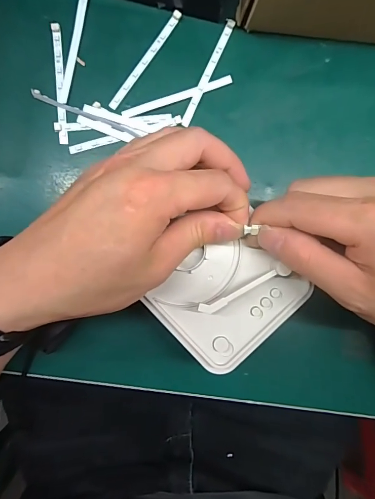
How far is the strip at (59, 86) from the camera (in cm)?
26.6
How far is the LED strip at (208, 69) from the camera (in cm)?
27.0
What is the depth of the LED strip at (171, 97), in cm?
27.0
